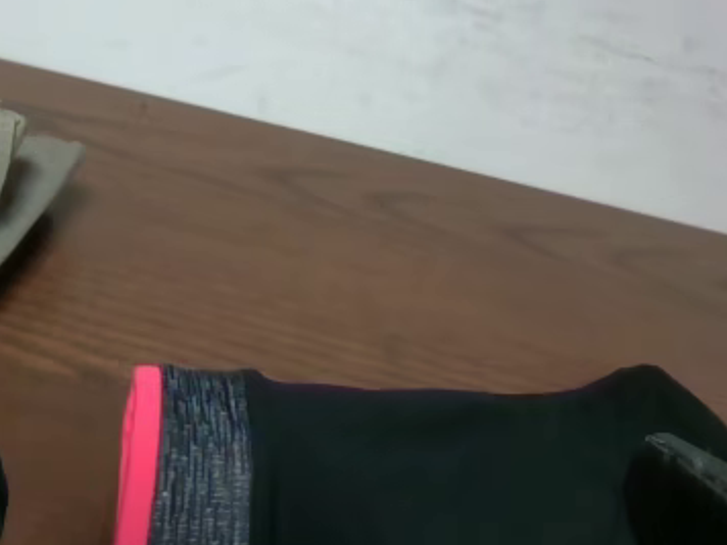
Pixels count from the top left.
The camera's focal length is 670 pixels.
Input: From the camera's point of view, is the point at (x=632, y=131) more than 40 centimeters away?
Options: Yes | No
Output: Yes
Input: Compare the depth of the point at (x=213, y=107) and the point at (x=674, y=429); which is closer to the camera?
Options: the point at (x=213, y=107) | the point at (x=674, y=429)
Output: the point at (x=674, y=429)
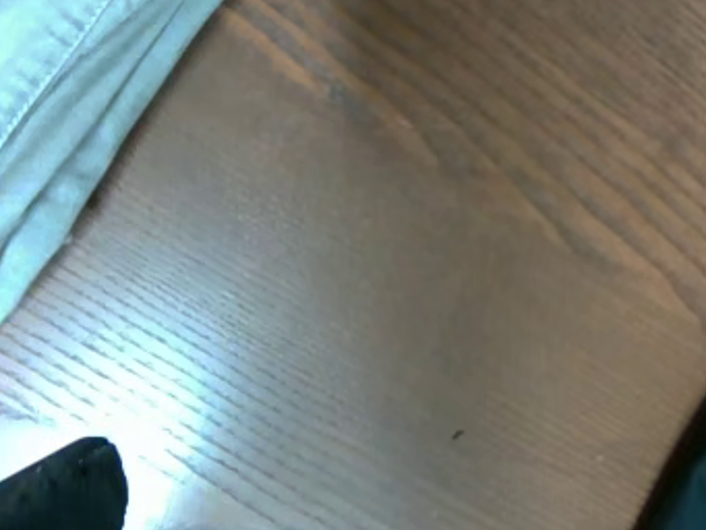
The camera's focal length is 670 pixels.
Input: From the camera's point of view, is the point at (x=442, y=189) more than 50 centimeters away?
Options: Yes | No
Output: No
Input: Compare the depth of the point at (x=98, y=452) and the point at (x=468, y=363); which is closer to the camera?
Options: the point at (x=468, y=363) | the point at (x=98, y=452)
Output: the point at (x=98, y=452)
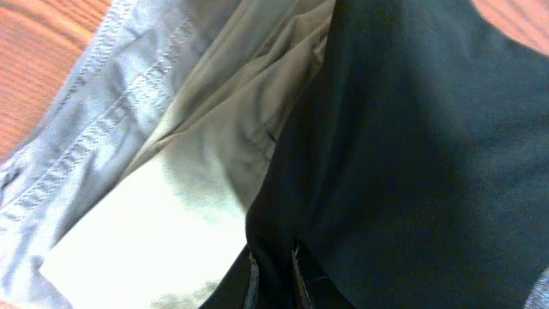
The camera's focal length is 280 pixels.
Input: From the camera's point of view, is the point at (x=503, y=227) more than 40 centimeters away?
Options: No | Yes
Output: No
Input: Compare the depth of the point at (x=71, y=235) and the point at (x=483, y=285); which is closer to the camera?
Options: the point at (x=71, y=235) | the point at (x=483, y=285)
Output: the point at (x=71, y=235)
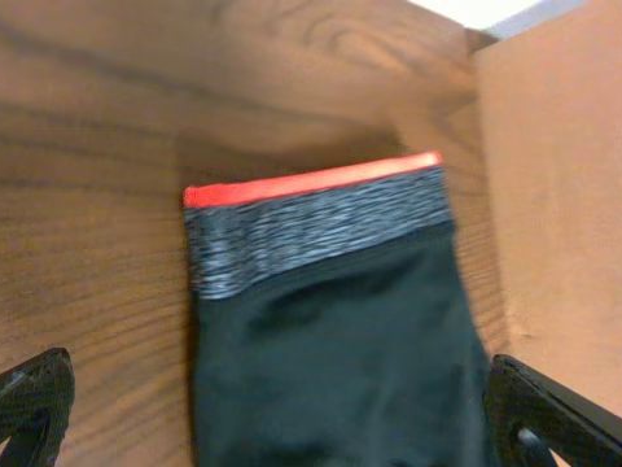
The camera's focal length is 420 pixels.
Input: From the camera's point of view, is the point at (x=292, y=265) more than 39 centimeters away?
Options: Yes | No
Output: No
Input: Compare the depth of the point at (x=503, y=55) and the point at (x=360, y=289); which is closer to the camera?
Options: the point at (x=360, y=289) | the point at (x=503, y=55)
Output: the point at (x=360, y=289)
